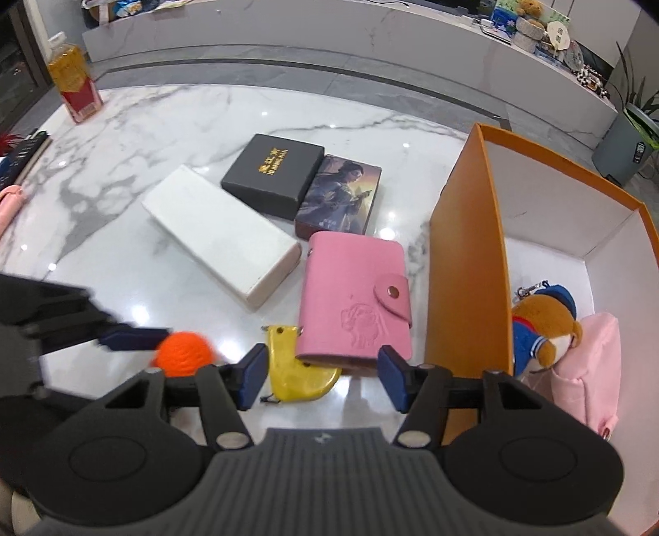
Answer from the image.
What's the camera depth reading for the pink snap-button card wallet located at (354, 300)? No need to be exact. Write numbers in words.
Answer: two hundred nine millimetres
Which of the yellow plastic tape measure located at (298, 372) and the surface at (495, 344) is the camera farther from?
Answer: the yellow plastic tape measure located at (298, 372)
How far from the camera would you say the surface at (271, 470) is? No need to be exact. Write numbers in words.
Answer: forty-seven millimetres
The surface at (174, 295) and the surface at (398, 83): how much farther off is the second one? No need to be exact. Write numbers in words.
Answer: nine hundred five millimetres
